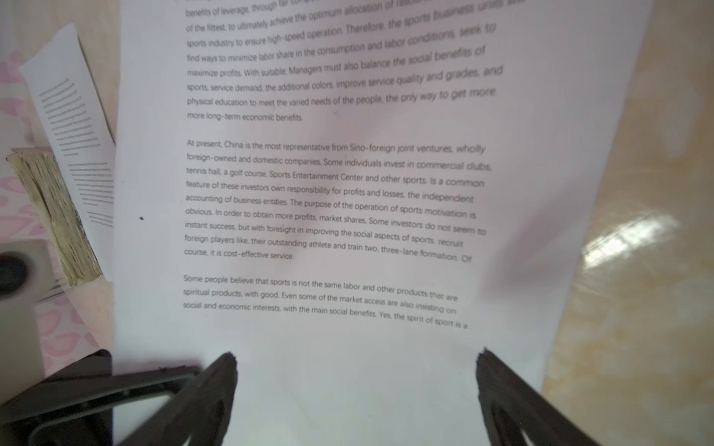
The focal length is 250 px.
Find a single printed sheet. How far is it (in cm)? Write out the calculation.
Position in the image: (348, 193)
Edge pixels: (112, 223), (587, 223)
Size in pixels = 587 − 112 = 475 px
Real size ≈ 23.5 cm
Distance from the camera = focal length × real size ÷ size in pixels = 250 × 23.5 ÷ 475 = 12.4 cm
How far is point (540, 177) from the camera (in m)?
0.092
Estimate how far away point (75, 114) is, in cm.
28.4
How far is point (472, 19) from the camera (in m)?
0.088
